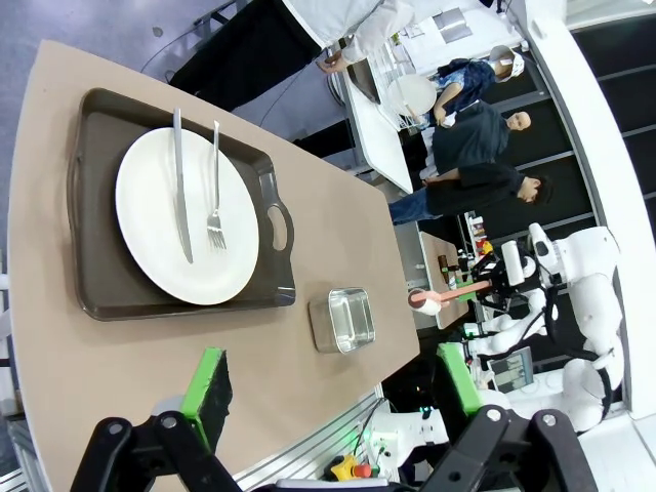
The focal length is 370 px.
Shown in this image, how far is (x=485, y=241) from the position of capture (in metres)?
4.241

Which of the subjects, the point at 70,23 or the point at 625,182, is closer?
the point at 70,23

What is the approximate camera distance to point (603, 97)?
3.132 metres

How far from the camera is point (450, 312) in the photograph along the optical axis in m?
2.376

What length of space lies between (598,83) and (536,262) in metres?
4.233

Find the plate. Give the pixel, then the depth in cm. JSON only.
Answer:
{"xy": [186, 215], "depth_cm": 47.2}

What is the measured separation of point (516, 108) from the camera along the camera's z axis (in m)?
3.810

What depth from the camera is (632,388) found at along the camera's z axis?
114.57 inches

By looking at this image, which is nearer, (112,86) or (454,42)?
(112,86)

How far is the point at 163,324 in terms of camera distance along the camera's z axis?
424 mm

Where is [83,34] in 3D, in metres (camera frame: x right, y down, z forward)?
(-1.081, -0.968, 1.199)

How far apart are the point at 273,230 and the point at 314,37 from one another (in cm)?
66.0

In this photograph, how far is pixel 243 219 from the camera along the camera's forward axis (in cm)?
57.9

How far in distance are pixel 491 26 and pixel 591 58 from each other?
1305 millimetres

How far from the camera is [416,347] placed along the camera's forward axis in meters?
1.218

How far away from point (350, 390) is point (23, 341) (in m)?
0.642

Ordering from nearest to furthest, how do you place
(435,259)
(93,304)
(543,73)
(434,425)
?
(93,304) → (434,425) → (435,259) → (543,73)

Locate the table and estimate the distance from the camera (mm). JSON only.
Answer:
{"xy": [63, 349], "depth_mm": 301}

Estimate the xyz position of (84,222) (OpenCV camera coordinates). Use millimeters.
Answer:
(-271, -32, 356)
